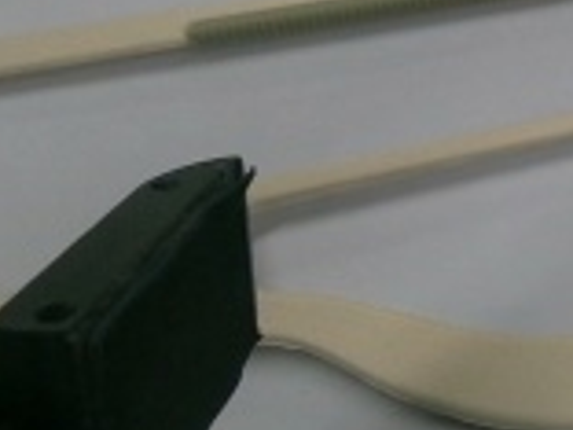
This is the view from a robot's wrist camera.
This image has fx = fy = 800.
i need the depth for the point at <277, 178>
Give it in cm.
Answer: 18.0
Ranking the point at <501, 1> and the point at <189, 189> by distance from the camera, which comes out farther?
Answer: point at <501, 1>
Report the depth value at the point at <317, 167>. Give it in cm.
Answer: 18.2
